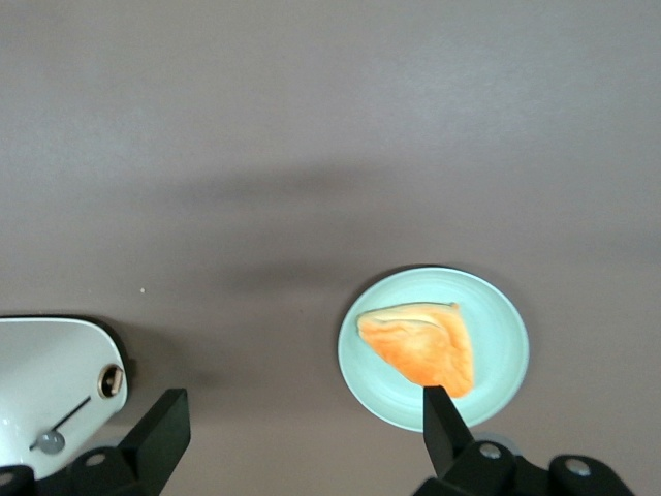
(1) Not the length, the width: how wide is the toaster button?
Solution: Around 2.4 cm across.
